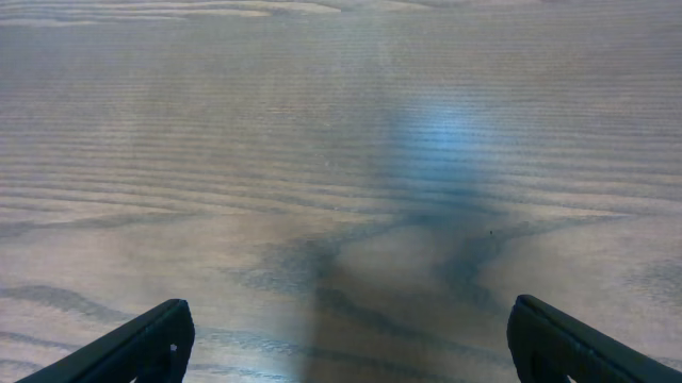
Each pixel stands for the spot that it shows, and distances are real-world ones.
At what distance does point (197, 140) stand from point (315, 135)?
8.4 cm

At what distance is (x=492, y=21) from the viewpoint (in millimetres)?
265

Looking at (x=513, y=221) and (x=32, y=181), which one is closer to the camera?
(x=513, y=221)

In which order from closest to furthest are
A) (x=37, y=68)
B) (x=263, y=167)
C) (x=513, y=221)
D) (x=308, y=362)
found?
(x=308, y=362) → (x=513, y=221) → (x=263, y=167) → (x=37, y=68)

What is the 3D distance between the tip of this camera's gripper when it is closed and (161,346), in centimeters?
4.6

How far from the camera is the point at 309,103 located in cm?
24.7

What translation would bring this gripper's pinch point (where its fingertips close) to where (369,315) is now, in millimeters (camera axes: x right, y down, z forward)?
(14, 32, 89)

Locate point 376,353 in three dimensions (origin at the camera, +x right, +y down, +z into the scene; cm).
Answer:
(1.7, 8.3, 17.6)

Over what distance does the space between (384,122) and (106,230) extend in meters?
0.19

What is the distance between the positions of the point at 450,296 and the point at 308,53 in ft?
0.66

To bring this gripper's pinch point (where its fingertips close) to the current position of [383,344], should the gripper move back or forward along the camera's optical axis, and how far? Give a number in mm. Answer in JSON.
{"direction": "forward", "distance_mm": 83}

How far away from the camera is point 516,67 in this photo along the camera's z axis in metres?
0.24

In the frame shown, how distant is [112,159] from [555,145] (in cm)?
29.9

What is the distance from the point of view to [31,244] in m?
0.22

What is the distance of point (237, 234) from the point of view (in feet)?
0.69

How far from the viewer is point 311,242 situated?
20.4cm

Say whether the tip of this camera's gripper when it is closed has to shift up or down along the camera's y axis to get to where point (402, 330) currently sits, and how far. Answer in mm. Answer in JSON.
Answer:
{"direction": "down", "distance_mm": 38}

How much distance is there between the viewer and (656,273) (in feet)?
0.59

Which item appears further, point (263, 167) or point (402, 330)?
point (263, 167)

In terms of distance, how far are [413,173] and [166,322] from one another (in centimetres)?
16.3

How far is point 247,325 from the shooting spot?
0.616 feet

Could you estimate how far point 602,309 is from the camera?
17.5 centimetres

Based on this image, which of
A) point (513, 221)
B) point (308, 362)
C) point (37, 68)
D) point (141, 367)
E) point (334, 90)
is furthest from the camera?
point (37, 68)

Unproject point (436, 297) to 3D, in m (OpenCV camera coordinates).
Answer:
(0.049, 0.056, 0.185)

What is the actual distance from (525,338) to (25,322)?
260 mm

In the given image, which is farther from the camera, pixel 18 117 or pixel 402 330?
pixel 18 117

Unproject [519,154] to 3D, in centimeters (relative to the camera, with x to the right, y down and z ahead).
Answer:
(11.0, -2.4, 21.6)
